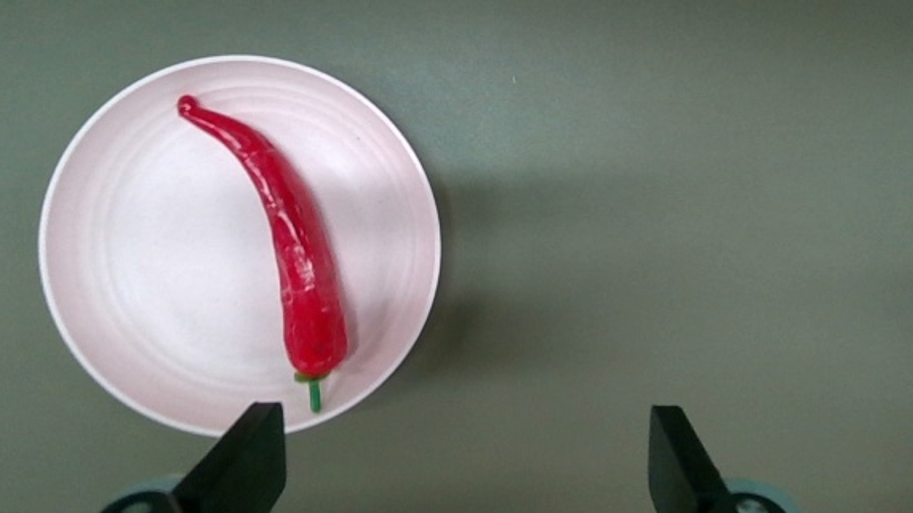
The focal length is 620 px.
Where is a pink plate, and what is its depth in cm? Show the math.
Position in the image: (136, 286)
Endpoints: (39, 246), (440, 246)
Apparent size = 440 - 39 = 401 px
True size ≈ 19.7 cm
Depth = focal length × true size / apparent size = 620 × 19.7 / 401 = 30.5 cm
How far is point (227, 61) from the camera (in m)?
0.31
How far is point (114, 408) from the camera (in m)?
0.33
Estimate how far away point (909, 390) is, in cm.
38.8
